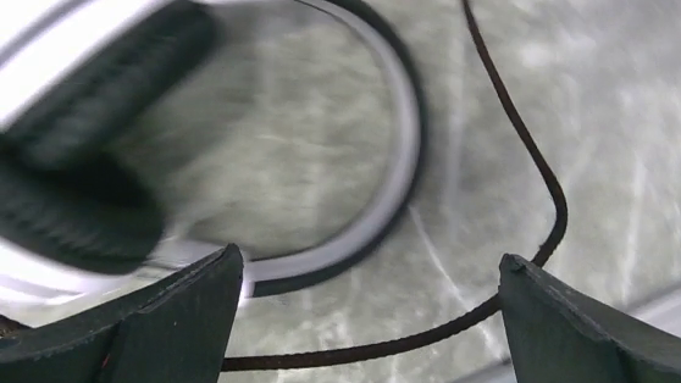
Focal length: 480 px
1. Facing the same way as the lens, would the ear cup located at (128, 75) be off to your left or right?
Left
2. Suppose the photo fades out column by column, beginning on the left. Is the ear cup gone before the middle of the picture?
Yes
